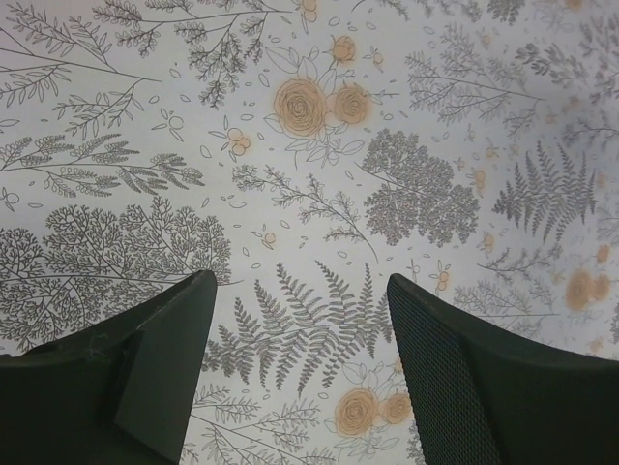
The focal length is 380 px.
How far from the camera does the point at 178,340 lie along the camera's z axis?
109 mm

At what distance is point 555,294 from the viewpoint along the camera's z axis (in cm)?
39.2

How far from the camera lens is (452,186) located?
12.70 inches

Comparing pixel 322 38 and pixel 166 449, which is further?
pixel 322 38

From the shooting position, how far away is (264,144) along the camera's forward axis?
0.833 feet

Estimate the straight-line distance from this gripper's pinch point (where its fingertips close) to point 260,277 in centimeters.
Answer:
11.5

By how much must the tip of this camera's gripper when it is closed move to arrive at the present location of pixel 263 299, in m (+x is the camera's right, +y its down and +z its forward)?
(-0.025, 0.026, 0.113)

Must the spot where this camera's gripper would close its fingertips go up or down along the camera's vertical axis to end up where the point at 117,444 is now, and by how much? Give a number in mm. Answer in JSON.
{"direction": "down", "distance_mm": 24}

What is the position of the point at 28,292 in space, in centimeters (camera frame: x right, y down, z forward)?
(-15.1, 3.1, 20.7)

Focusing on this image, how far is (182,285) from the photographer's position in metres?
0.127

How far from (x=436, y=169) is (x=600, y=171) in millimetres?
230

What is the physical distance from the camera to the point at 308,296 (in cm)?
27.6

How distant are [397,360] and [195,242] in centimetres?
19.2

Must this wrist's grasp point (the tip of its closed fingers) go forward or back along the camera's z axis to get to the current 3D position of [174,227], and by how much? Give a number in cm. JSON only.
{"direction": "forward", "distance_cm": 8.6}

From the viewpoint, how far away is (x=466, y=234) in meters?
0.334

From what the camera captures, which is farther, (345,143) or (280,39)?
(345,143)

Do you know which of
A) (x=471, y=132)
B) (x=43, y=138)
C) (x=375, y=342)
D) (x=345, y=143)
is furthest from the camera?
(x=471, y=132)

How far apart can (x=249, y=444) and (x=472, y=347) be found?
0.780ft

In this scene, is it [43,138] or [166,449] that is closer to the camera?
[166,449]

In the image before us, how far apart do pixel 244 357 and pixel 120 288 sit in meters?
0.093

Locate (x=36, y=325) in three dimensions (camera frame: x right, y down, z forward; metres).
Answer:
(-0.148, 0.050, 0.209)

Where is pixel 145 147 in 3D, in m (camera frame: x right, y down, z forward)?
(-0.093, -0.053, 0.225)

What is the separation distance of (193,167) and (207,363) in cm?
12.8

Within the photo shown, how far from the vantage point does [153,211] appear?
22.9 cm

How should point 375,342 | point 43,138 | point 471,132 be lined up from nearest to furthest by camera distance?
point 43,138, point 375,342, point 471,132

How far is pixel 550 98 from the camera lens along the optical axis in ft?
1.199

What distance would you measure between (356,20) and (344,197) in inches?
5.05
